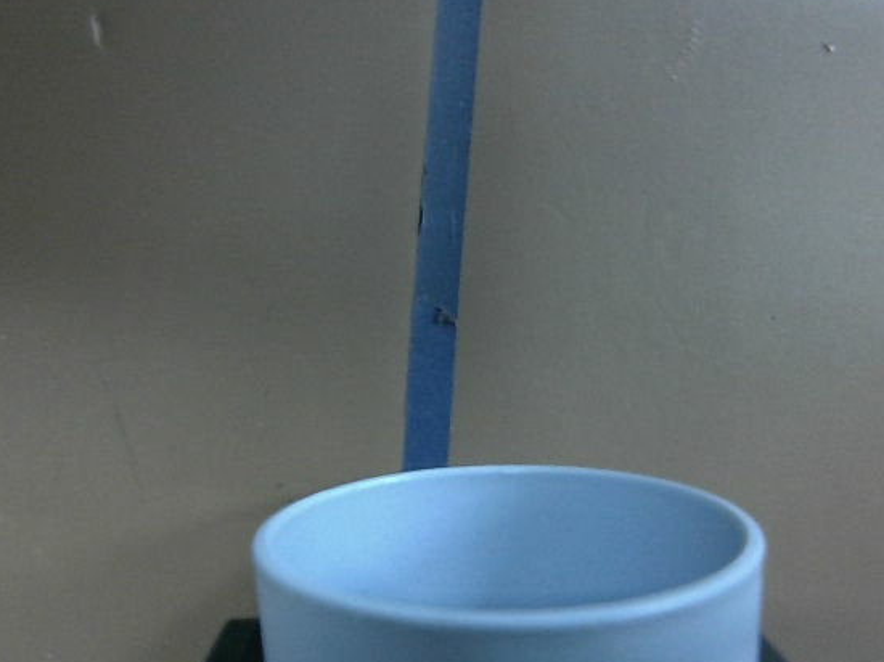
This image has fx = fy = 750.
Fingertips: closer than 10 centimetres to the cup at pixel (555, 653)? yes
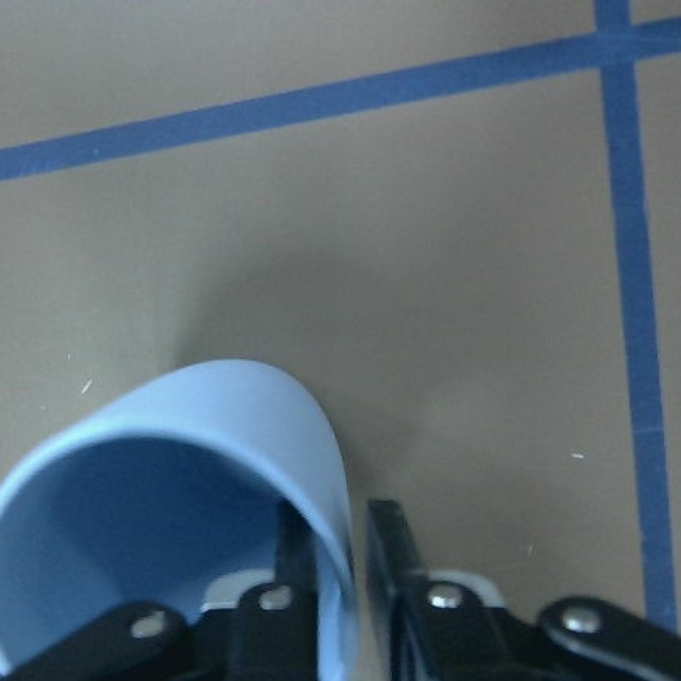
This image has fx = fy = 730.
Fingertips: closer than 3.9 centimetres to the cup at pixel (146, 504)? no
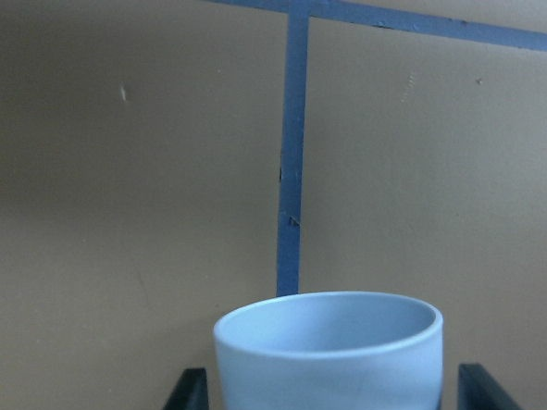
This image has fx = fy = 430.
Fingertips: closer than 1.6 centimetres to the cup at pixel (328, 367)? no
